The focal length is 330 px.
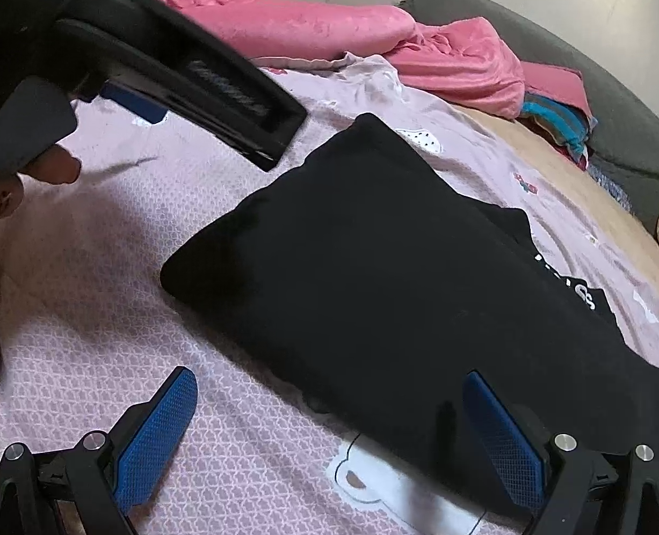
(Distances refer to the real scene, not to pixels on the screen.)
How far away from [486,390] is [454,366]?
0.048m

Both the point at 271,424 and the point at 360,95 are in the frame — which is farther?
the point at 360,95

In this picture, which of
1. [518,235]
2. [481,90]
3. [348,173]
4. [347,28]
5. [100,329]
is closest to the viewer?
[100,329]

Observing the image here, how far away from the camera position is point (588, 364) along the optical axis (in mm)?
172

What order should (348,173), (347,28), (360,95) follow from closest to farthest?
(348,173) → (360,95) → (347,28)

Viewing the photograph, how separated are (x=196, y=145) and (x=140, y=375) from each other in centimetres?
19.0

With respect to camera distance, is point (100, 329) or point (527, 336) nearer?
point (100, 329)

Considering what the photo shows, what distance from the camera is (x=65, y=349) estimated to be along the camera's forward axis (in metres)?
0.096

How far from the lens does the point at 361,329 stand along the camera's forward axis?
14.3 cm

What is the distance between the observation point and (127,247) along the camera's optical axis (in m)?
0.143

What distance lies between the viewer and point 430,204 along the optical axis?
0.751ft

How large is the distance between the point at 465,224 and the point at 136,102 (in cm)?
24.1

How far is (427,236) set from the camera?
199mm

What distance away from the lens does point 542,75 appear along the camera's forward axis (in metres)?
1.186

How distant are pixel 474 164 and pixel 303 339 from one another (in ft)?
1.175

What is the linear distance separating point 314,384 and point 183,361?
0.172 ft

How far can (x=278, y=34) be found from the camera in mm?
433

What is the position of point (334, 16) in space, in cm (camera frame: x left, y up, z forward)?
(-1.0, 49.2, 50.8)

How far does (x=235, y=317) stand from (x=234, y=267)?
0.082 ft

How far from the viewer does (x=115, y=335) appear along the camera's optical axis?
0.110m

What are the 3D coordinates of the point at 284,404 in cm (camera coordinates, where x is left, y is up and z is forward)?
(1.7, -5.4, 12.0)

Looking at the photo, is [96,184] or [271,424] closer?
[271,424]

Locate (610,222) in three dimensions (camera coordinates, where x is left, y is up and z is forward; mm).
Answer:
(-843, 146, 714)
